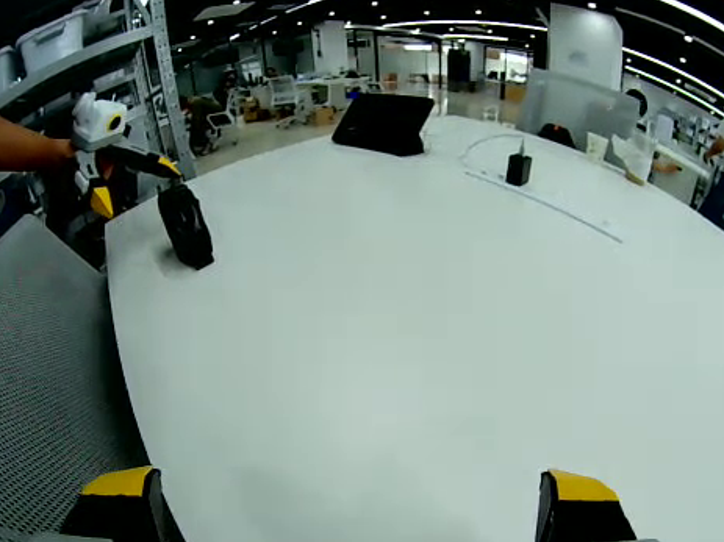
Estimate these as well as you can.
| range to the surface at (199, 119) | 339.9 centimeters. |
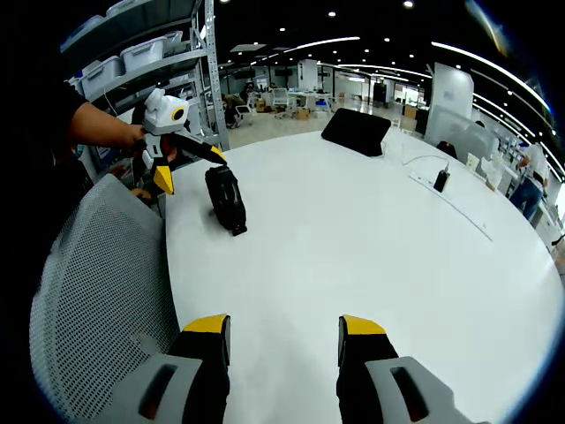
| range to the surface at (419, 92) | 311.5 centimeters. |
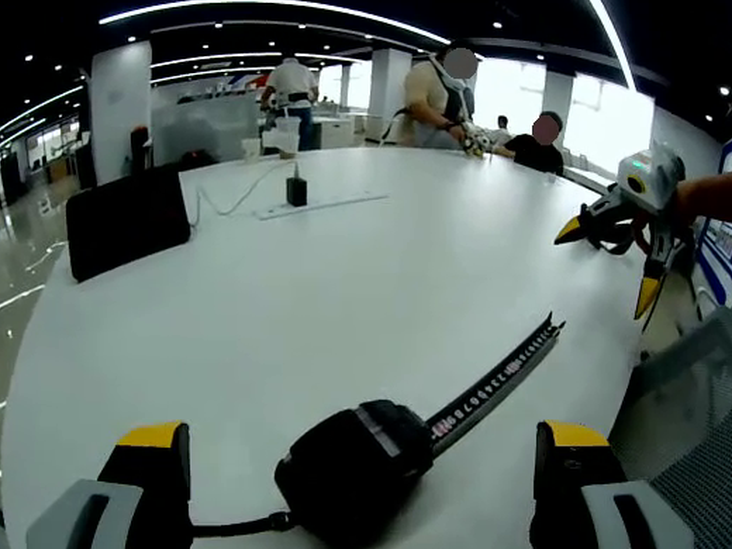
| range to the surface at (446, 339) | 30.2 centimeters. |
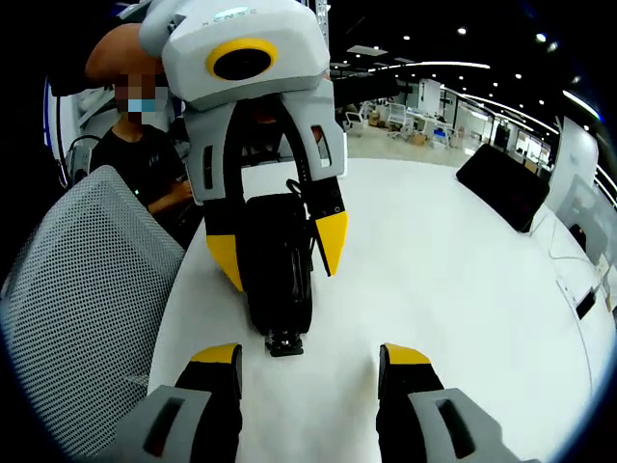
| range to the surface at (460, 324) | 14.2 centimeters. |
